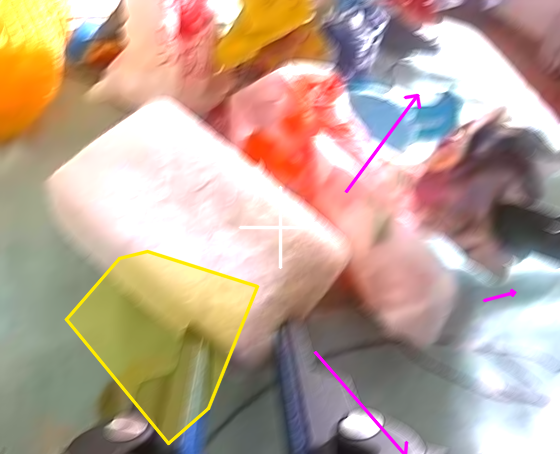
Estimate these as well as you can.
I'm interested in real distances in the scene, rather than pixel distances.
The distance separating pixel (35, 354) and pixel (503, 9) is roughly 280.8 centimetres.
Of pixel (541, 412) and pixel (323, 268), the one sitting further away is pixel (541, 412).
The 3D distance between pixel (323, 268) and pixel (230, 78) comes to 11.4 centimetres.
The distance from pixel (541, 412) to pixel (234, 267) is 15.5 centimetres.
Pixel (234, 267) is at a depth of 12.0 centimetres.
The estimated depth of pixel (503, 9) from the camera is 223.1 centimetres.
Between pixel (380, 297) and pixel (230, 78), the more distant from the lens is pixel (230, 78).
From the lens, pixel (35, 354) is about 14.4 centimetres away.
